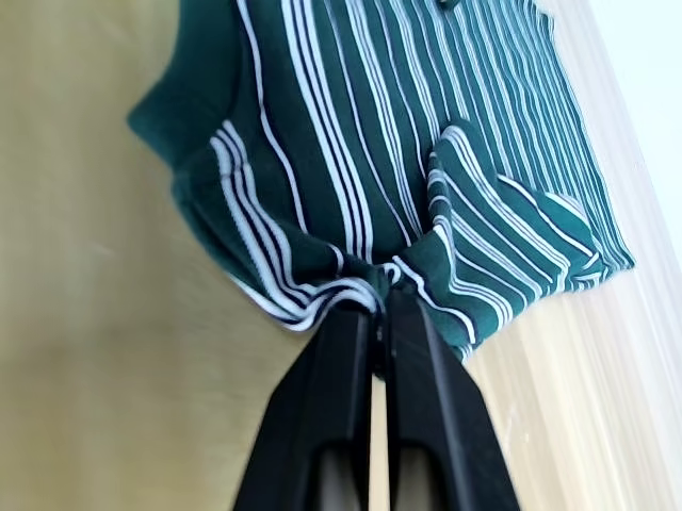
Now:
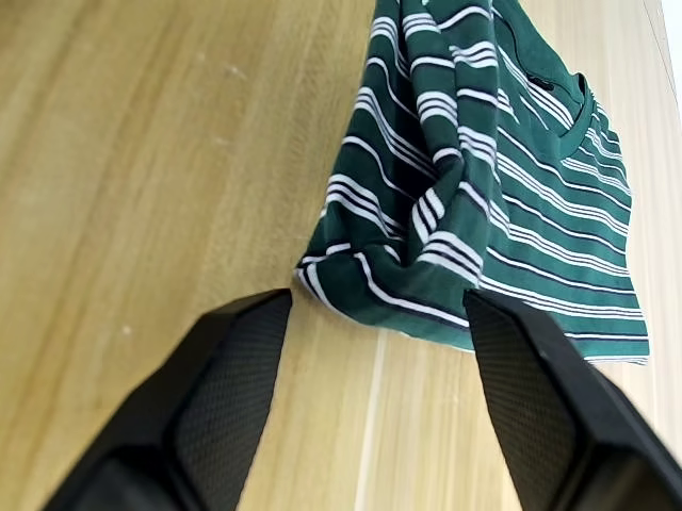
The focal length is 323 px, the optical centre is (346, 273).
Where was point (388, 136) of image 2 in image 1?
moved
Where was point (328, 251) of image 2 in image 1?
moved
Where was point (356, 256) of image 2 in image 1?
moved
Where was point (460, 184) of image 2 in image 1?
moved
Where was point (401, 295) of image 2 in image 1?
moved
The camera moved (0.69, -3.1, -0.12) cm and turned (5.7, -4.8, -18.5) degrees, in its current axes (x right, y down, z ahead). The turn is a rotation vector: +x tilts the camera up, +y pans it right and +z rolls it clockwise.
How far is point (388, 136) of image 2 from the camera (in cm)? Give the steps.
Same point in image 1: it moved, so can't triangulate
Estimated depth: about 14.5 cm
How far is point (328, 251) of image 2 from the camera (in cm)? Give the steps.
Same point in image 1: it moved, so can't triangulate
Estimated depth: about 12.6 cm
